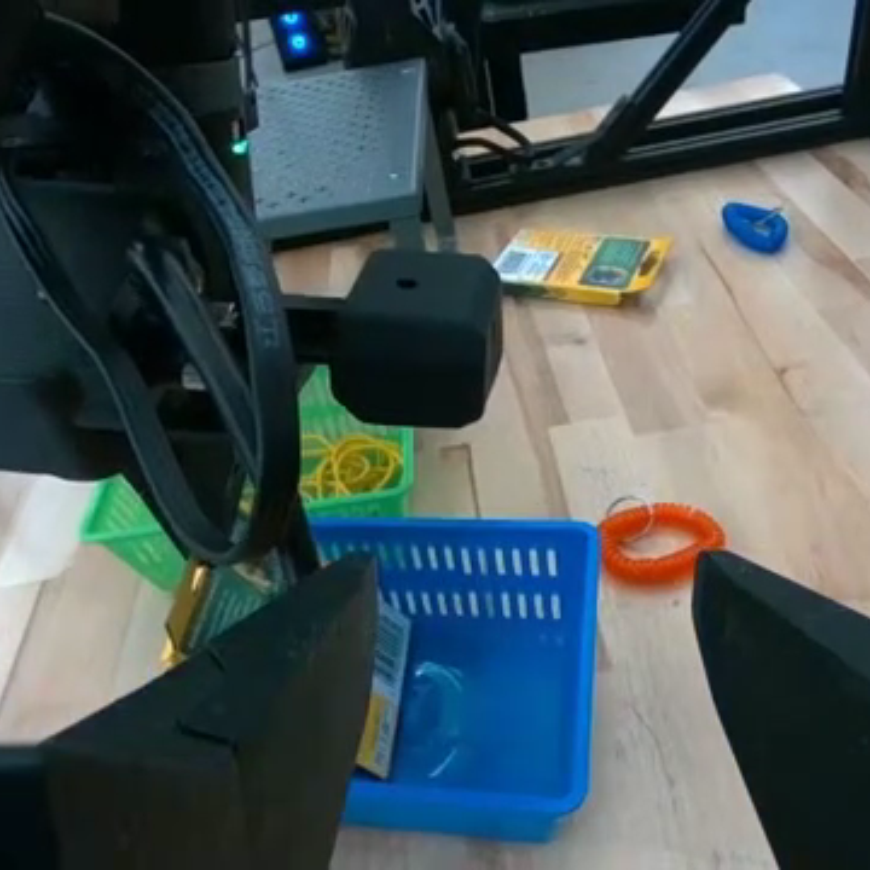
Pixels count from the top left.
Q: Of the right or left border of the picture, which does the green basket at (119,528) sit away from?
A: right
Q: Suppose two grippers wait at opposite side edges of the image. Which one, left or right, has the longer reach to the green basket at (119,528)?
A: right
